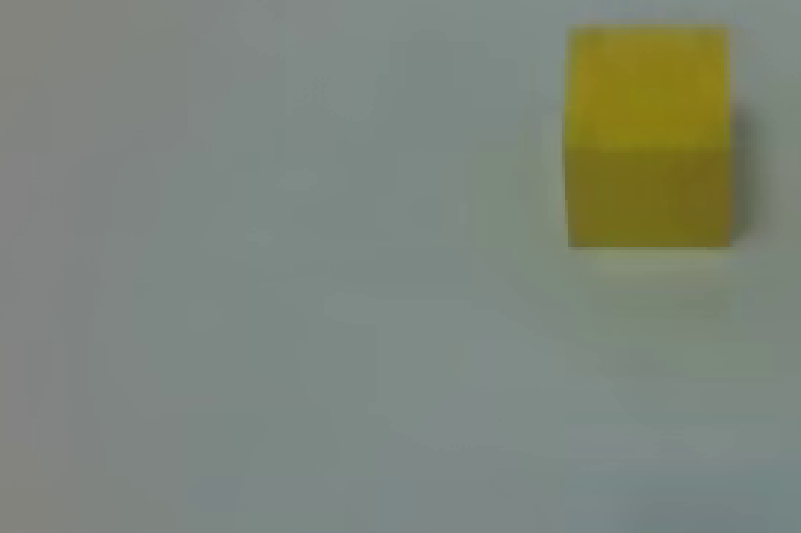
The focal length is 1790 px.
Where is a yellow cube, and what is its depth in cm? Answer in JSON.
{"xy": [646, 95], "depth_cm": 43.4}
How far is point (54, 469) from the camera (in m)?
0.420
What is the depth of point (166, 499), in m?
0.414
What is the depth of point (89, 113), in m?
0.491
